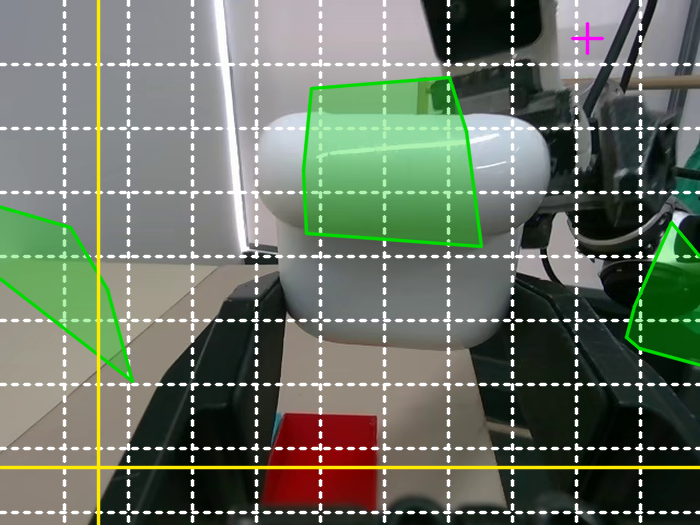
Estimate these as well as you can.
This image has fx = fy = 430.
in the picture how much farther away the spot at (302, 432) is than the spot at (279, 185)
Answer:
24.8 cm behind.
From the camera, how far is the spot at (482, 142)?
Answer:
The camera is 7.0 cm from the spot at (482, 142).
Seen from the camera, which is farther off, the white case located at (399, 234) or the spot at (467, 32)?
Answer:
The spot at (467, 32).
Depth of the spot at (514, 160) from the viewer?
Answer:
Roughly 7.0 cm from the viewpoint.
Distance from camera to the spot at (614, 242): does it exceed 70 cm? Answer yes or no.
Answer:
No
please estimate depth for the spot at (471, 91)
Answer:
Maybe 15.6 cm.
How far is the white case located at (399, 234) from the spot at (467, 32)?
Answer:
It's about 10.9 cm.
